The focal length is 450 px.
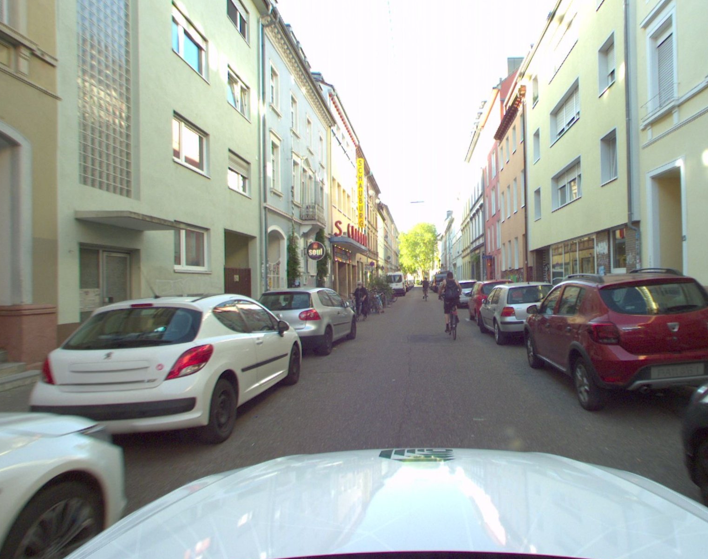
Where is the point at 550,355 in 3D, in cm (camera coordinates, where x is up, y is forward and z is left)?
(-112, 639, -295)

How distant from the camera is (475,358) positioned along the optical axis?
860cm

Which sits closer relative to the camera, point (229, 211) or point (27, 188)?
point (27, 188)

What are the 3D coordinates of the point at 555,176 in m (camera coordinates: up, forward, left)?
(4.21, 17.66, -8.36)

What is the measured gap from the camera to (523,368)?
294 inches

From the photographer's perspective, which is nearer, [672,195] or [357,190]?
[672,195]

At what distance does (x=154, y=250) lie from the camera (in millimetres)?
11116

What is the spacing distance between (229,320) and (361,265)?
144 ft

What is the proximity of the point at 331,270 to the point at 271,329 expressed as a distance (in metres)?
24.3

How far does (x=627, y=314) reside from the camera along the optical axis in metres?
4.62

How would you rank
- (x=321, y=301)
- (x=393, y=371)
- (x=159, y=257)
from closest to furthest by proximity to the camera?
(x=393, y=371), (x=321, y=301), (x=159, y=257)

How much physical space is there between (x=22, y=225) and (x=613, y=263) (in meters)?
14.0

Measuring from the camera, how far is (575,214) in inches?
597

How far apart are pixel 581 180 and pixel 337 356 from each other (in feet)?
36.7

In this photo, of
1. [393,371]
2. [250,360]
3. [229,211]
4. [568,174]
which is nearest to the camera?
[250,360]

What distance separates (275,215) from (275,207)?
54 centimetres

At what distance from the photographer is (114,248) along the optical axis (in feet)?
32.8

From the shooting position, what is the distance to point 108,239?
954 cm

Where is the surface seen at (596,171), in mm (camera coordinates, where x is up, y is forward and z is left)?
(3359, 13291, -7673)

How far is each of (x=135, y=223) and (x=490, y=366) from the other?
23.9 feet

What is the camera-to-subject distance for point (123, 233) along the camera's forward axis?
10.0 meters

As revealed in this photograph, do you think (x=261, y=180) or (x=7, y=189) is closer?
(x=7, y=189)

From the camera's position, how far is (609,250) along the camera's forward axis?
508 inches
